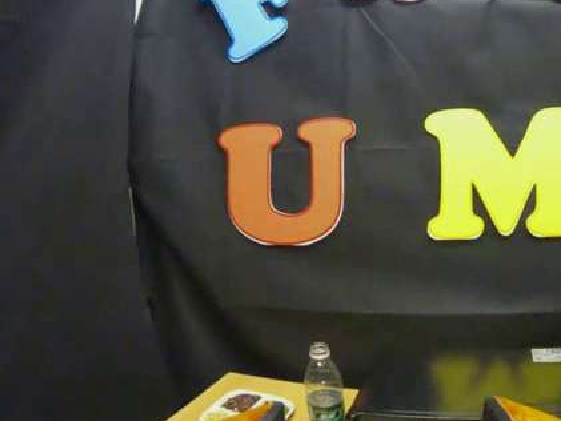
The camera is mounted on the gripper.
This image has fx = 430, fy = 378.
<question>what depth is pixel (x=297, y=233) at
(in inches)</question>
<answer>about 34.9 in</answer>
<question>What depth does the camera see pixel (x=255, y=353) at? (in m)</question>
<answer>about 0.940 m</answer>
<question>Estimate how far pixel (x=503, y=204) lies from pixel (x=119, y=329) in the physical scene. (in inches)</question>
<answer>about 35.3 in</answer>
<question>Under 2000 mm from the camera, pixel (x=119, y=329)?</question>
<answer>yes</answer>
